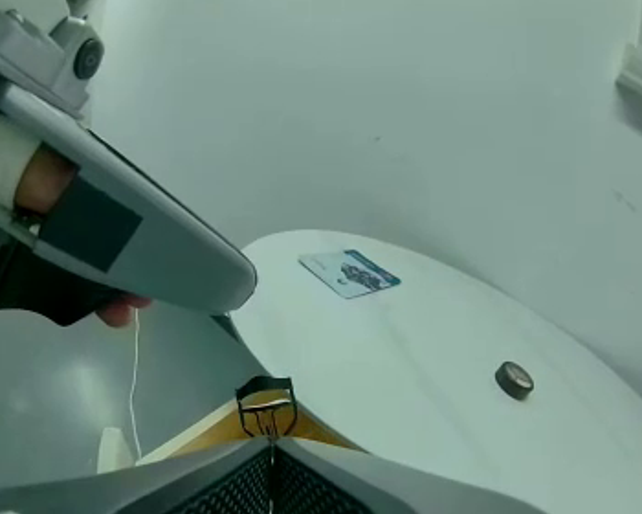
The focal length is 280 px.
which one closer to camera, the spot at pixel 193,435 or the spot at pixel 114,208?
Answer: spot at pixel 114,208
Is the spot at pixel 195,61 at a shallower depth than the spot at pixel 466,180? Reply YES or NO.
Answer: NO
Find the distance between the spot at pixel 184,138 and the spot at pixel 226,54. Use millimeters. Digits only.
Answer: 414
